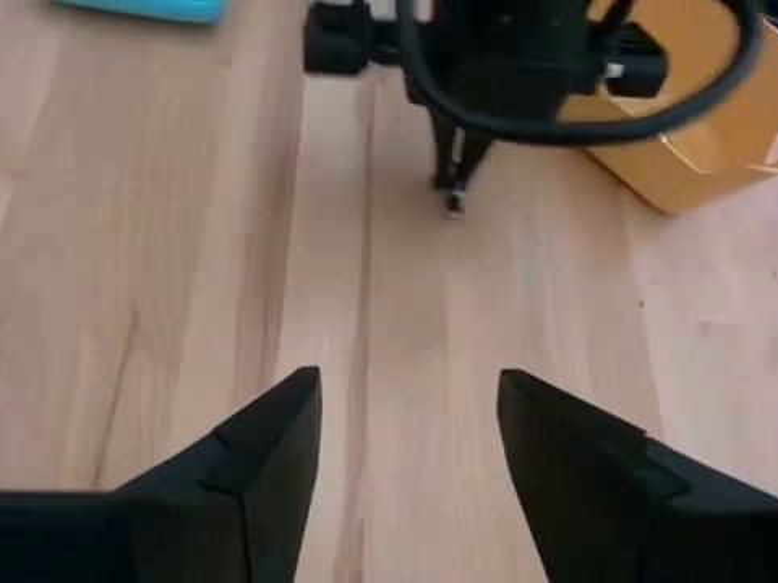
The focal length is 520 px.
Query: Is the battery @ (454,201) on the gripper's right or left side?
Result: Right
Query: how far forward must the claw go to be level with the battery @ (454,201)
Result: Roughly 217 mm
